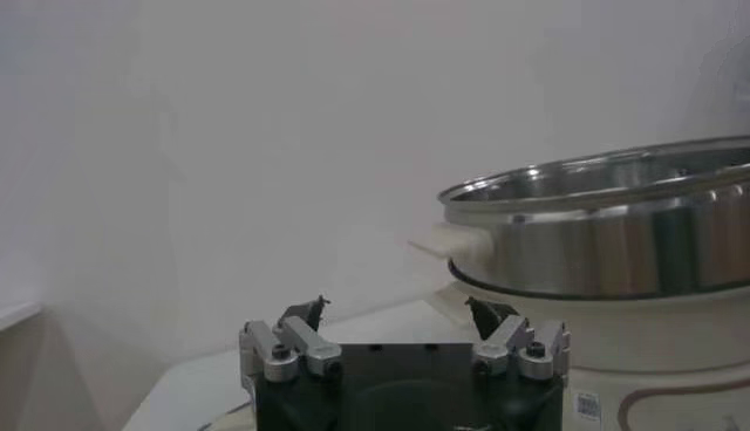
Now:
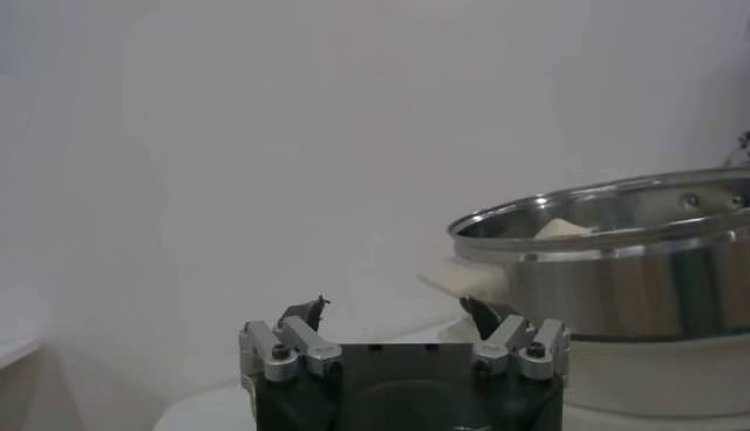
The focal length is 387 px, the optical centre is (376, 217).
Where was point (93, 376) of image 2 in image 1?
[92, 340]
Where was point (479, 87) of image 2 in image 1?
[478, 58]
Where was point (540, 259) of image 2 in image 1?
[527, 221]
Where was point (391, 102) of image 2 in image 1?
[388, 72]
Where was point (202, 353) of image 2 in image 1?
[198, 319]
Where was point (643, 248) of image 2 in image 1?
[627, 208]
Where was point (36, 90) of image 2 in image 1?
[26, 53]
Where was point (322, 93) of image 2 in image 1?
[318, 61]
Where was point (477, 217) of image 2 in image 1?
[468, 186]
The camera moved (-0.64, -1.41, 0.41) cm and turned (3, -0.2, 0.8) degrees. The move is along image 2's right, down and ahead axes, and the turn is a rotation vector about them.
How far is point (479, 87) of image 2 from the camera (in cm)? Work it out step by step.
Match in image 1: (478, 58)
Lens distortion: small
Without the rotation = (478, 58) rotated by (-3, 0.2, -0.8) degrees = (475, 80)
Disparity in y = 80 - 87 = -7 px, too small to triangulate
Estimated depth: about 70.1 cm
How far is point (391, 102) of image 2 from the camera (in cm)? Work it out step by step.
Match in image 1: (388, 72)
Lens distortion: small
Without the rotation = (388, 72) rotated by (-3, 0.2, -0.8) degrees = (387, 95)
Disparity in y = 95 - 102 = -7 px, too small to triangulate
Estimated depth: about 67.4 cm
